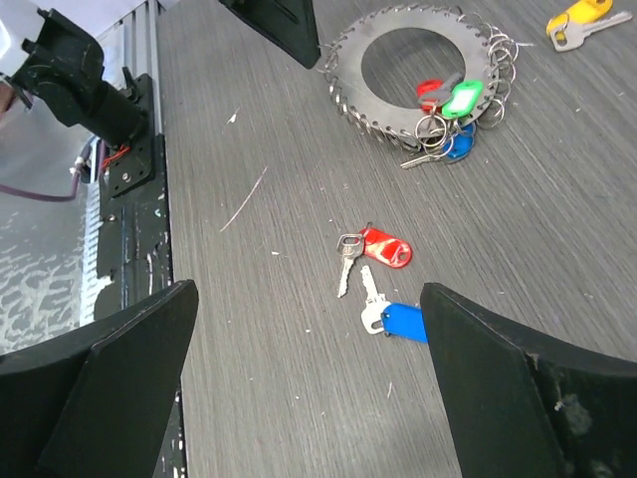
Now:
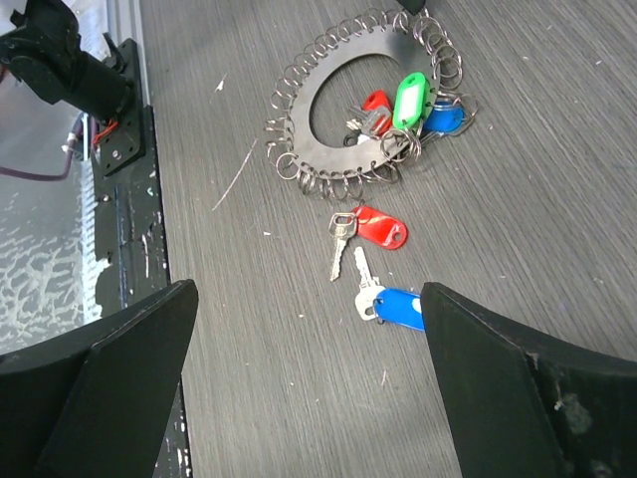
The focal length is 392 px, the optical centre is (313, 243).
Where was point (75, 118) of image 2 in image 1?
[84, 143]
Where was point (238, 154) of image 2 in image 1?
[248, 180]
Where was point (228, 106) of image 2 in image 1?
[240, 136]
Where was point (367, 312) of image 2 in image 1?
[373, 326]
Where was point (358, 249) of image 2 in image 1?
[365, 268]
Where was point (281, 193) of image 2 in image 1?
[290, 216]
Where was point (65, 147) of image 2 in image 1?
[72, 170]
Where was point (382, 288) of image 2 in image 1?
[388, 303]
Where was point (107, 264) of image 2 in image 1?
[109, 281]
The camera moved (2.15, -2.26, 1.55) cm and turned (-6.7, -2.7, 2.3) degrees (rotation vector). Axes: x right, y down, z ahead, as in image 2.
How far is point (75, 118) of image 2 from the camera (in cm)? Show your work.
Same point in image 1: (84, 143)
Lens distortion: small
Corrected for the turn = (84, 143) rotated by (6.7, 2.7, -2.3) degrees = (96, 105)
Disparity in x = 96 - 75 = 21 px
Pixels from centre = 96 - 313 = -217 px
Depth = (focal length × move right - pixels from centre × move ahead) / disparity = (392 × 2.15 - (-217) × 1.55) / 21 = (842.8 - (-336.35)) / 21 = 1179.15 / 21 = 56.2 cm
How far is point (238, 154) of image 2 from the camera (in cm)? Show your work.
Same point in image 1: (248, 180)
Lens distortion: small
Corrected for the turn = (248, 180) rotated by (6.7, 2.7, -2.3) degrees = (262, 135)
Disparity in x = 262 - 238 = 24 px
Pixels from centre = 262 - 313 = -51 px
Depth = (focal length × move right - pixels from centre × move ahead) / disparity = (392 × 2.15 - (-51) × 1.55) / 24 = (842.8 - (-79.05)) / 24 = 921.85 / 24 = 38.4 cm
